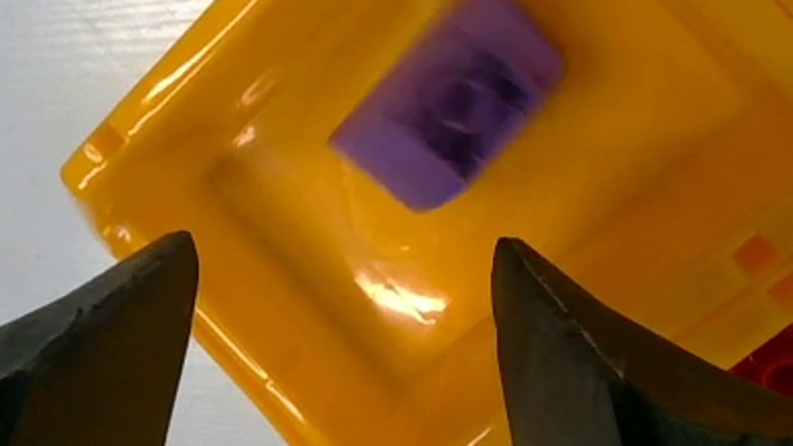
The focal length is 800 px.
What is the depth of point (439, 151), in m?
0.21
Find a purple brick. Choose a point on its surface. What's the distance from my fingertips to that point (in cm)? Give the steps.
Where the fingertips would meet: at (341, 255), depth ≈ 14.9 cm
Purple brick: at (445, 110), depth ≈ 21.1 cm
Forward = object depth − fingertip depth = 21.1 − 14.9 = 6.2 cm
Right of the fingertips ≈ 2.5 cm
Down from the fingertips ≈ -3.0 cm
Distance = √(forward² + right² + down²) = √(6.2² + 2.5² + (-3.0)²) = 7.3 cm
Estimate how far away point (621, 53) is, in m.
0.23
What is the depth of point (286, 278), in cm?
26.1
